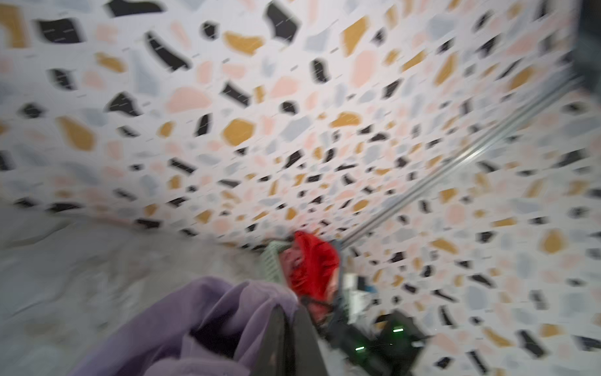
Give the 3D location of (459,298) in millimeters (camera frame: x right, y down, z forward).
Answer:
(464, 303, 657)

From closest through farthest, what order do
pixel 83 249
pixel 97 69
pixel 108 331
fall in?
pixel 97 69
pixel 108 331
pixel 83 249

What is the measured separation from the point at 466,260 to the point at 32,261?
39.35 inches

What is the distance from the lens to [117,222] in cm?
48.3

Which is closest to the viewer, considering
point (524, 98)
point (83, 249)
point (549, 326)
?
point (83, 249)

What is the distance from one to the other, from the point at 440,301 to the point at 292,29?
779 millimetres

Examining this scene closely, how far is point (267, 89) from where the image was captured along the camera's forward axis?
398mm

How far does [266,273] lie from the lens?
0.685m

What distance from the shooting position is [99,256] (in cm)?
41.7

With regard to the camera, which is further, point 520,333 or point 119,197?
point 520,333

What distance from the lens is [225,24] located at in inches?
12.30

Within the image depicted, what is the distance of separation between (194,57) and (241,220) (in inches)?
16.20

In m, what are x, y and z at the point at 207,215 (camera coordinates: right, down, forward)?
(-0.248, 0.070, 0.576)

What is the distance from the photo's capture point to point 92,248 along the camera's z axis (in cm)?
41.7

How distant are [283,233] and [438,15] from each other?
63.4cm

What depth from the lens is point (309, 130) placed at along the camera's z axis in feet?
1.604

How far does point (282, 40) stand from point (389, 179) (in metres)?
0.516

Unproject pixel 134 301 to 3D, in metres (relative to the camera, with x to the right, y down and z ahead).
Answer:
(-0.328, 0.208, 0.416)

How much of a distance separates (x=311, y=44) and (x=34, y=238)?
570 mm

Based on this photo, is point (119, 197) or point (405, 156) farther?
point (405, 156)

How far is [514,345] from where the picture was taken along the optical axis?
1.859 feet

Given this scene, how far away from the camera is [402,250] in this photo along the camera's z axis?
78.3 centimetres

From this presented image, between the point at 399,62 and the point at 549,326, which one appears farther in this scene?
the point at 549,326
